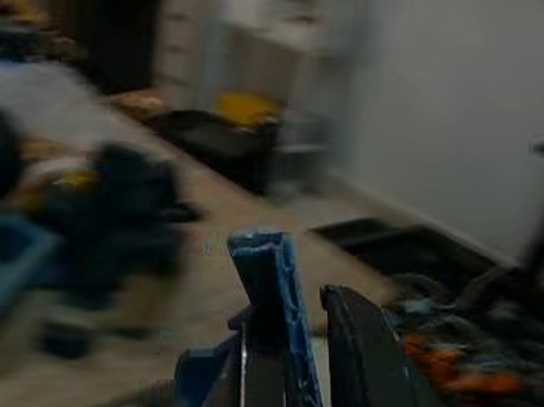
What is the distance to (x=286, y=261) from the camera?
0.105 metres

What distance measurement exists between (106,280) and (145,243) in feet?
0.119

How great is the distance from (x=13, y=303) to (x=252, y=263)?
0.291 m

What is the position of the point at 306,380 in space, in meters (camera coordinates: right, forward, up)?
(0.005, 0.090, -0.025)

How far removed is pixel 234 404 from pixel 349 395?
0.015 metres

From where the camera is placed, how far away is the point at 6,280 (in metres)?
0.330

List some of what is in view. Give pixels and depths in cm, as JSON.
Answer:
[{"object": "small blue scrap", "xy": [274, 318], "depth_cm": 9.8}]

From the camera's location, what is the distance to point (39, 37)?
0.734m

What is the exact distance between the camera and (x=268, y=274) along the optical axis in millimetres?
103

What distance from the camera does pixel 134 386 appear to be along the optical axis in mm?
321

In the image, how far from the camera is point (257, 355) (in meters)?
0.089

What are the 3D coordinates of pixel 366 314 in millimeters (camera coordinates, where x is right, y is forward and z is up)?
(15, 98, -17)

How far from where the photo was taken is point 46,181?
38.0 centimetres

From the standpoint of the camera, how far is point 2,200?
1.184ft
